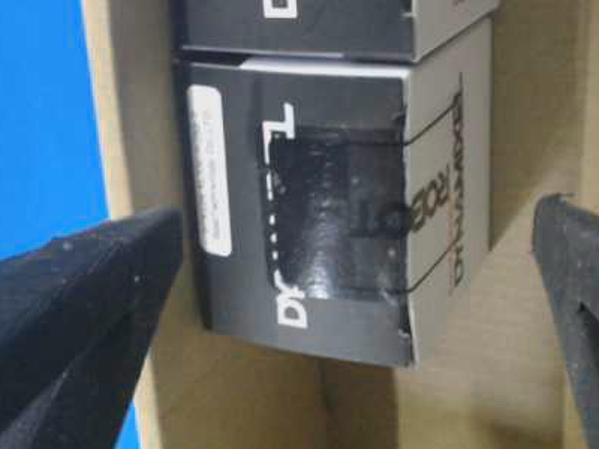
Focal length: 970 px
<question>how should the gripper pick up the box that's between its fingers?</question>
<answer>grip it gently by opposite sides and lift it straight up so the cardboard doesn't get crushed.</answer>
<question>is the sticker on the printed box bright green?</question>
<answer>no, it's white</answer>
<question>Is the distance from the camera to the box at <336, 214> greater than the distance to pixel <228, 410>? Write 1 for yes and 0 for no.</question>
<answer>0</answer>
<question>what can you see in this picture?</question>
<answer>small printed boxes, a cardboard box, gripper fingers, a blue surface</answer>
